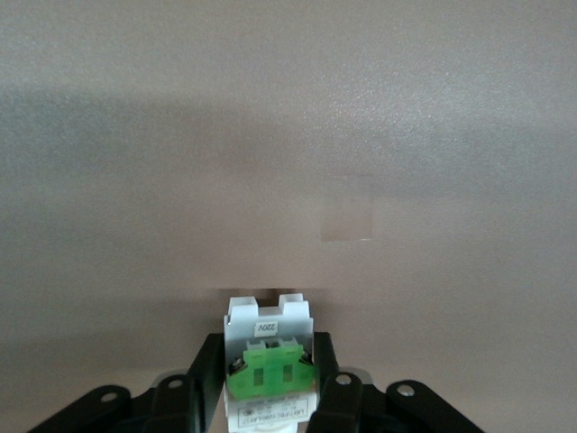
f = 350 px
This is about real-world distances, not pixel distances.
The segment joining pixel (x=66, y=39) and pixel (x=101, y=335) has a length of 4.8 inches.
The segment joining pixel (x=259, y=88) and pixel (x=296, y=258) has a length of 2.9 inches.
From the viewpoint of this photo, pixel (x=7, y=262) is 5.6 inches away.
